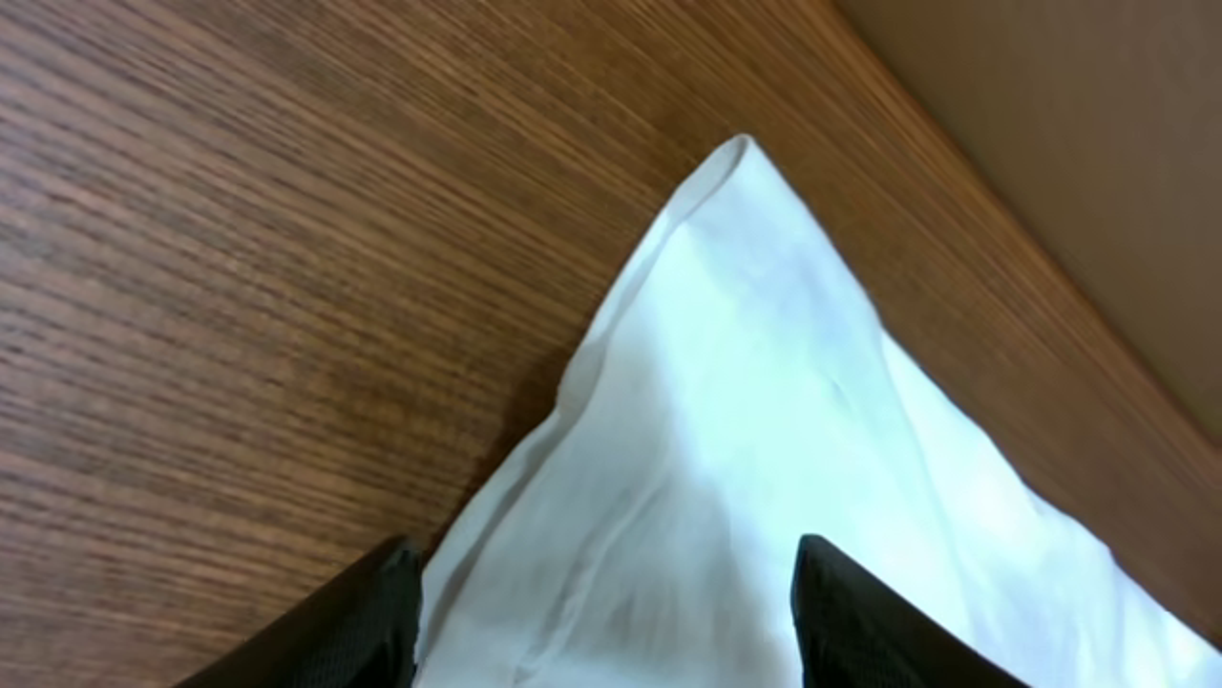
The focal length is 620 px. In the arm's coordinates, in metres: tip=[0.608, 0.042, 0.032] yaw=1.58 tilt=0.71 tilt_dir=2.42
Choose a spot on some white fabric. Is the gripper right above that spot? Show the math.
White fabric: at (753, 429)
Spot straight below the gripper: (516, 515)
Offset right in the image: about 0.062 m
Offset up in the image: about 0.015 m
Image right, in the arm's axes = (cos(yaw), sin(yaw)) = (cos(1.58), sin(1.58)) = (-0.009, 1.000)
Image up, in the arm's axes = (-sin(yaw), cos(yaw)) = (-1.000, -0.009)
Move = offset right * image right + offset up * image up = 0.062 * (-0.009, 1.000) + 0.015 * (-1.000, -0.009) = (-0.016, 0.062) m
New position = tip + move = (0.608, 0.042) + (-0.016, 0.062) = (0.592, 0.104) m
Length of the move = sqrt((-0.016)^2 + 0.062^2) = 0.064 m
Lined up (within 0.02 m)? 0.064 >= 0.02, so no
